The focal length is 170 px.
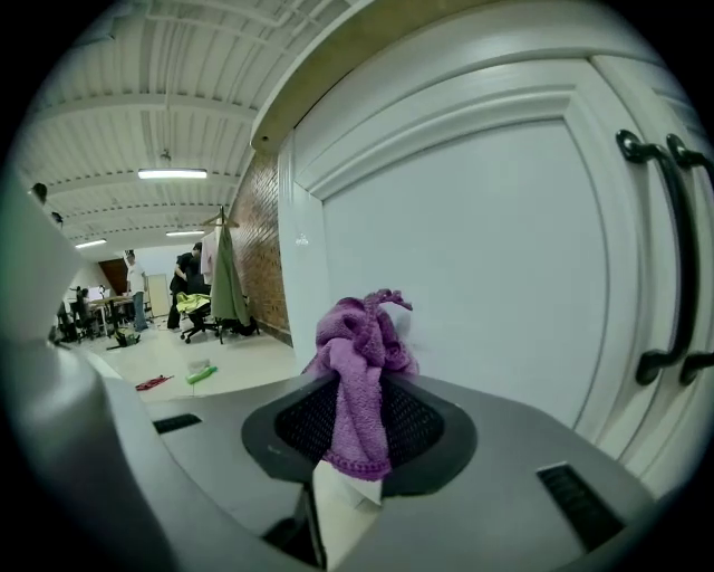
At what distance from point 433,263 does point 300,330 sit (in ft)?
0.553

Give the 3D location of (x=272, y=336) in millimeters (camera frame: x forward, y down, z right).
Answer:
(1703, 546, -969)

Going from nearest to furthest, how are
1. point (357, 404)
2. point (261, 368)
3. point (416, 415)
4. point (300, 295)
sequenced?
point (416, 415), point (357, 404), point (300, 295), point (261, 368)

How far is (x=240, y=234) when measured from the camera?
232.5 centimetres

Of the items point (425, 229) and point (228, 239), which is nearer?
point (425, 229)

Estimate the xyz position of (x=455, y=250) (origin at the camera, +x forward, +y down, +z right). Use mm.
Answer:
(81, -19, 50)

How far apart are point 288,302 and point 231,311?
171.2cm

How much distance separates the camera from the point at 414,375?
93mm

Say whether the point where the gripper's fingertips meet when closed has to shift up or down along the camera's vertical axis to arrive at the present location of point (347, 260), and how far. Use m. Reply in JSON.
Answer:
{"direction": "up", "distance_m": 0.074}

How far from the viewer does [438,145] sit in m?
0.076

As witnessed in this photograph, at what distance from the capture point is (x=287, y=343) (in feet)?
4.769

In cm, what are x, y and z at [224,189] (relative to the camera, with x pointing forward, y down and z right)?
(274.9, -210.3, -291.8)

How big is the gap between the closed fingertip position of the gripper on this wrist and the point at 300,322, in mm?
109

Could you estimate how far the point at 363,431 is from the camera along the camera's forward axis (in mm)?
83

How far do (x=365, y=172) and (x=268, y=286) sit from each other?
5.721 feet

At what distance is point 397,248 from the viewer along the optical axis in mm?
104

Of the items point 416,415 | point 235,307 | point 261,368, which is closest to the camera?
point 416,415

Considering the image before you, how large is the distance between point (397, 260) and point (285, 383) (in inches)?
3.79

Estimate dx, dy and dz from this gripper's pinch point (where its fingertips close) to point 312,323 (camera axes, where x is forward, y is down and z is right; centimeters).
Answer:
(6.8, -1.4, -4.4)

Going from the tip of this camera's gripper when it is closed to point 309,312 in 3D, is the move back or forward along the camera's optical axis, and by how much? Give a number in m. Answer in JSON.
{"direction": "forward", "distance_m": 0.070}

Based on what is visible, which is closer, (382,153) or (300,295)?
(382,153)

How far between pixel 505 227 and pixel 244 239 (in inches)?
110.10

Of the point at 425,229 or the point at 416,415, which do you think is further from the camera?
the point at 425,229

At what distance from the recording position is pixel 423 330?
3.84 inches

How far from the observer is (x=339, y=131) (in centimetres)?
12.0

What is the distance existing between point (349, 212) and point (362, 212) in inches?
0.52

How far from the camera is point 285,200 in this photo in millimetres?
192
